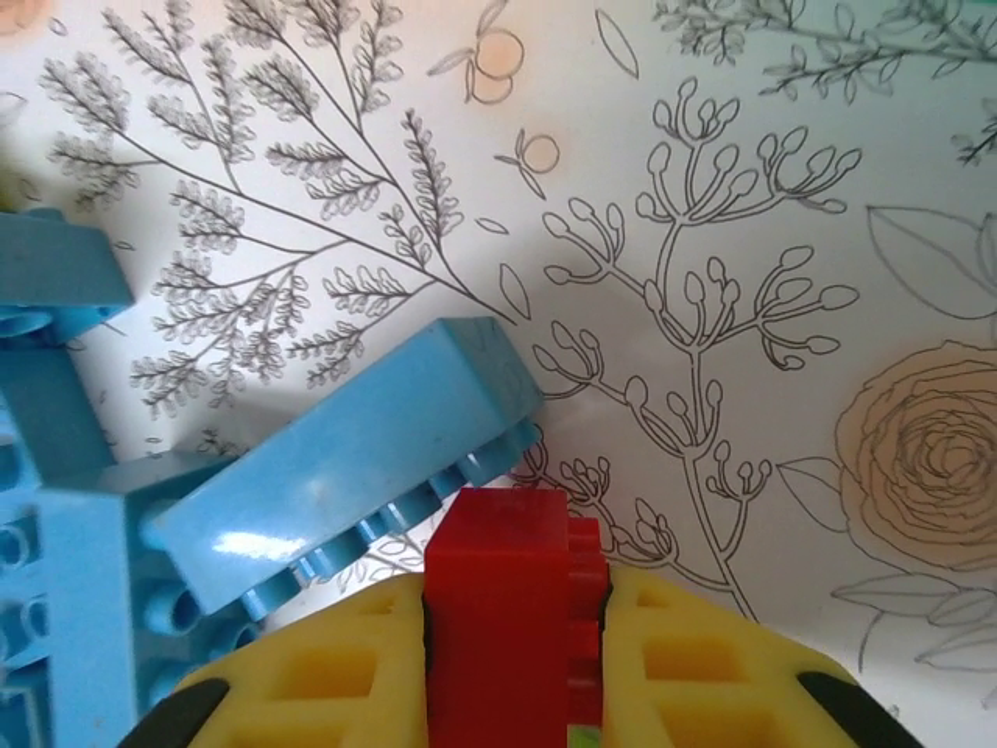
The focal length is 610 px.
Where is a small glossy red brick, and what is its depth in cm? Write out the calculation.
Pixel: (507, 569)
Endpoints: (426, 617), (602, 617)
Span in the image = 602 - 426 = 176 px
Actual span: about 2.3 cm
Distance = focal length * actual span / span in the image = 610 * 2.3 / 176 = 8.0 cm
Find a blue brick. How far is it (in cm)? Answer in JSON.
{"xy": [345, 499], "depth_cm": 9.5}
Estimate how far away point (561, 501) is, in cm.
9.8
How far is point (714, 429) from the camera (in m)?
0.11
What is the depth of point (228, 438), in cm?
13.4
